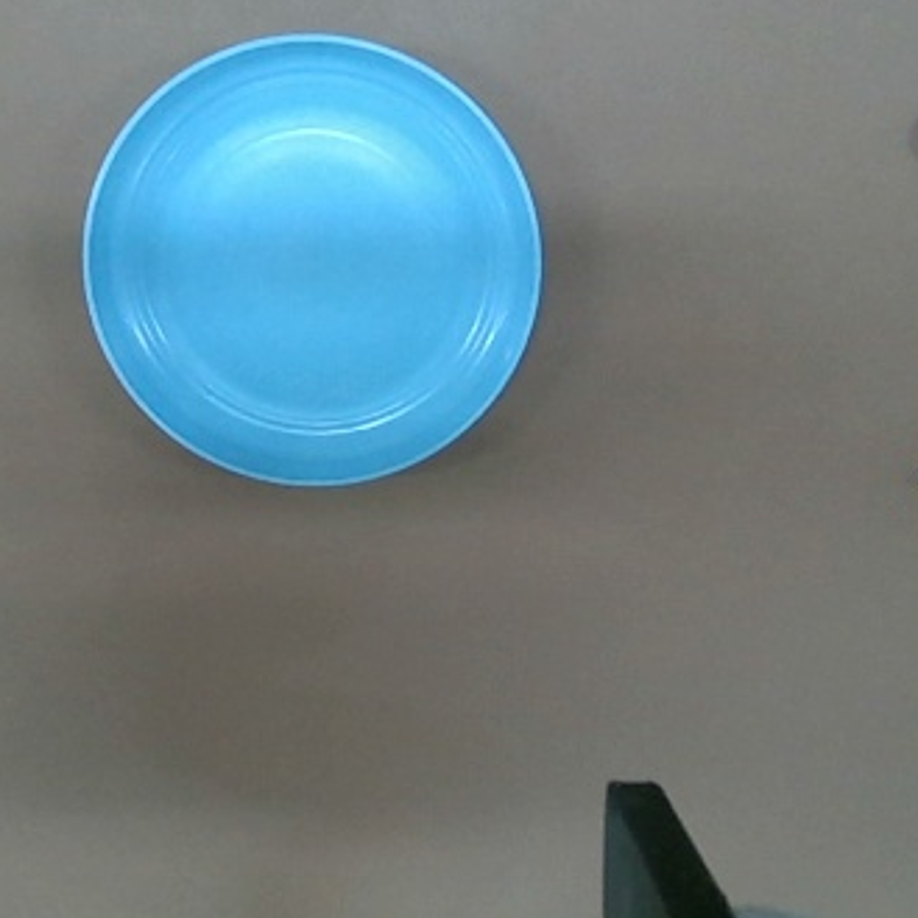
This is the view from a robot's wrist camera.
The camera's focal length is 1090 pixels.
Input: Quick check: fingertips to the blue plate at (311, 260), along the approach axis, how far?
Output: The blue plate at (311, 260) is 33.2 centimeters ahead.
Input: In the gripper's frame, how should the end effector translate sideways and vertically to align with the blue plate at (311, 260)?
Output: The gripper should go 1.1 centimeters left and 9.5 centimeters up.
